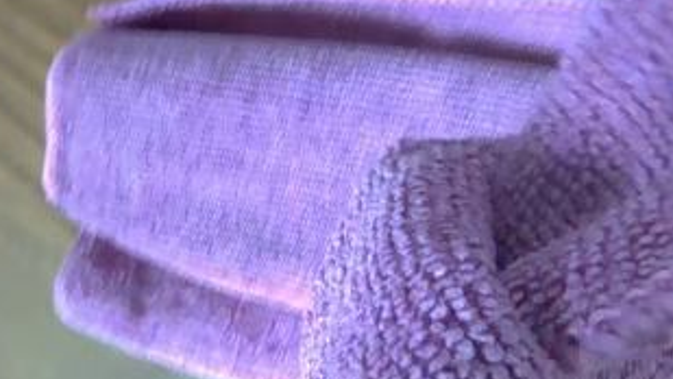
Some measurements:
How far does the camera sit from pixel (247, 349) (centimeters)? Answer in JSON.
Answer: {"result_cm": 19.8}
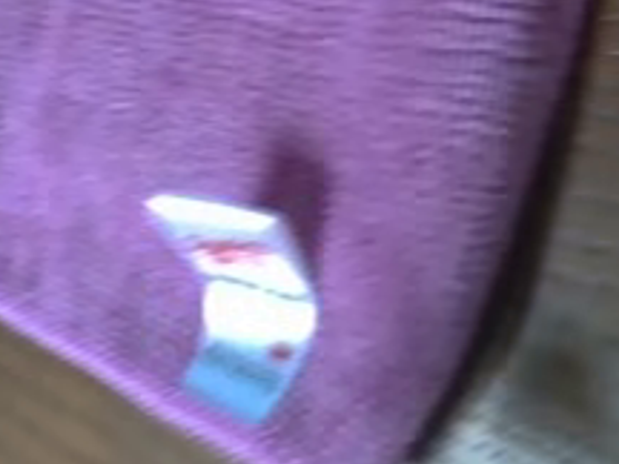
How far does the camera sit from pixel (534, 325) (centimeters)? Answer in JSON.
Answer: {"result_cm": 11.8}
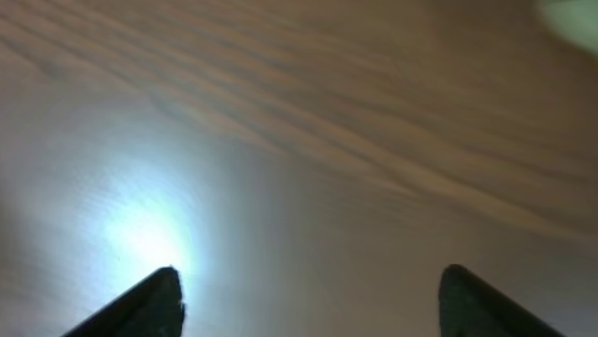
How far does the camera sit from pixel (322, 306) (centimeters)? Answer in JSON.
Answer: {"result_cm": 32.7}
